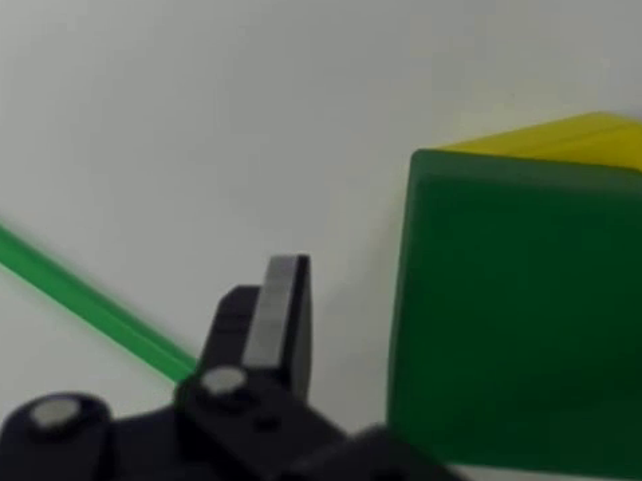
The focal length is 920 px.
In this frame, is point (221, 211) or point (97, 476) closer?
point (97, 476)

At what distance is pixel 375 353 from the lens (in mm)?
258

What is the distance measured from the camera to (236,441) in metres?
0.11

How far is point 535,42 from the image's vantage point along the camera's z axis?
239 millimetres

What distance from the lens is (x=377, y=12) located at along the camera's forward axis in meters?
0.24

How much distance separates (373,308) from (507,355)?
0.08 metres

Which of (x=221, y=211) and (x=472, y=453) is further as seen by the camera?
(x=221, y=211)

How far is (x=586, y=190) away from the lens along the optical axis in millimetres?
174

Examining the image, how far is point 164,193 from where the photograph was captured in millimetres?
255

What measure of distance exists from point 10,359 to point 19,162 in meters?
0.06

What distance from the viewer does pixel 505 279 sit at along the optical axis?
17.8cm

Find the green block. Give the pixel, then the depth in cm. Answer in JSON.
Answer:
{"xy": [548, 318], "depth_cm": 17.9}

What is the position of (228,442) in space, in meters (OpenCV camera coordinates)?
(-0.010, 0.023, 0.106)

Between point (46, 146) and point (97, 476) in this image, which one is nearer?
point (97, 476)

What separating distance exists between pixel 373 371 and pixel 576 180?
3.89 inches

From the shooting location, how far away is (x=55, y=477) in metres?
0.10

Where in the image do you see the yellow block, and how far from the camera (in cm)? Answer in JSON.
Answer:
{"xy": [570, 142], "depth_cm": 21.1}

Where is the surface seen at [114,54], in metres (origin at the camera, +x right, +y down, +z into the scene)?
(-0.055, -0.050, 0.249)

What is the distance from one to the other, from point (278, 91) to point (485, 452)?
11.2cm
